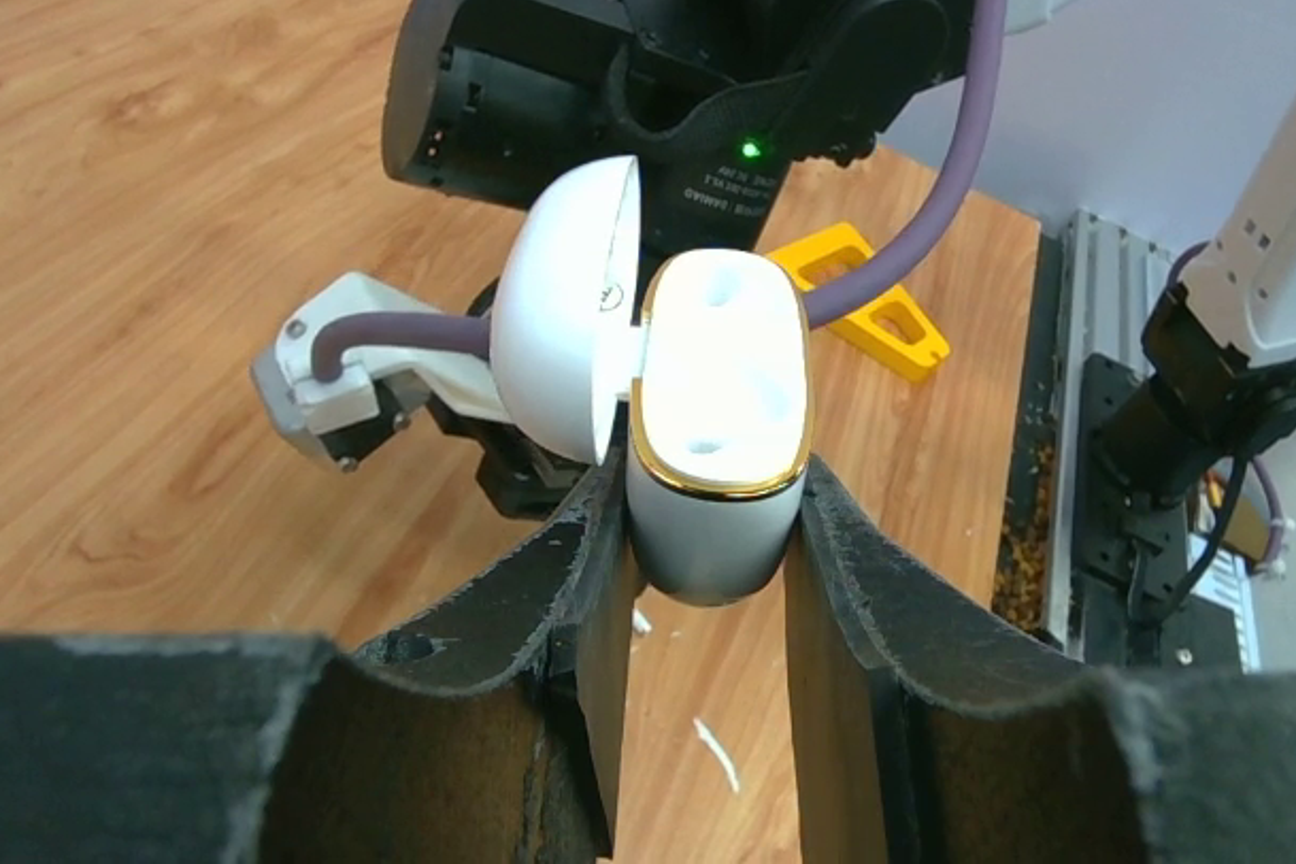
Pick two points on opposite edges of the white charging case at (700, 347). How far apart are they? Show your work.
Actual span ≈ 3.8 cm
Opposite edges: (573, 456), (785, 275)
Apparent span = √((785 - 573)² + (456 - 275)²) = 279 px
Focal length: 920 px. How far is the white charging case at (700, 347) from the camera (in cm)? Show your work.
Distance from the camera = focal length × actual span / apparent span = 920 × 3.8 / 279 = 12.5 cm
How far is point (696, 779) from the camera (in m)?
0.373
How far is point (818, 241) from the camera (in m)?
0.627
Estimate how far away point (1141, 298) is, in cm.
74.8
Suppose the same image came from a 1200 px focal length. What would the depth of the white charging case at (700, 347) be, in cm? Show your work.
Distance from the camera = focal length × actual span / apparent span = 1200 × 3.8 / 279 = 16.3 cm
